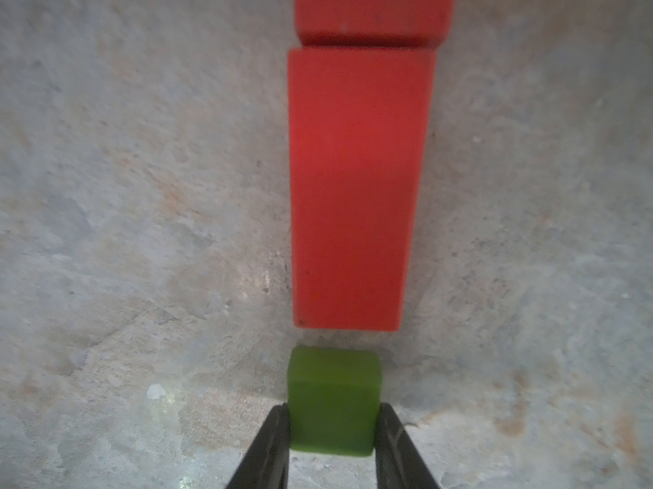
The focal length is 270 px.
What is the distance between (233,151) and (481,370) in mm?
104

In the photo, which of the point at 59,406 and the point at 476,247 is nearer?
the point at 476,247

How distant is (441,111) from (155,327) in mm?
113

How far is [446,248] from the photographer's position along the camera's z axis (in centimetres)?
8.2

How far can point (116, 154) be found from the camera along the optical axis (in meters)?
0.082

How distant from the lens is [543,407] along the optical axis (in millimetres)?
96

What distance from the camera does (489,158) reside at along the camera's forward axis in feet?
0.242

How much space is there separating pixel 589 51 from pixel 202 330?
5.22 inches

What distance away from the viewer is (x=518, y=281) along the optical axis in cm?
8.3

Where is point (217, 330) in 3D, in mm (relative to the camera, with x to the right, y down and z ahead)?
(-39, 29, 98)

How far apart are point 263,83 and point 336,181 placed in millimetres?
32

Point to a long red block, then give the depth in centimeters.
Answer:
(357, 186), 6.2 centimeters

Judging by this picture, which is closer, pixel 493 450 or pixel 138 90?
pixel 138 90

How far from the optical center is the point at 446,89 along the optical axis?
0.070m

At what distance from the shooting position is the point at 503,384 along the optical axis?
9.5cm

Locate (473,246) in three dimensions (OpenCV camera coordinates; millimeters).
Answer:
(44, 1, 81)

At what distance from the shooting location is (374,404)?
84mm

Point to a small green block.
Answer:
(334, 398)

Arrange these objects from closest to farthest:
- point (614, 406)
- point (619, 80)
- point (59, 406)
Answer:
point (619, 80) < point (614, 406) < point (59, 406)
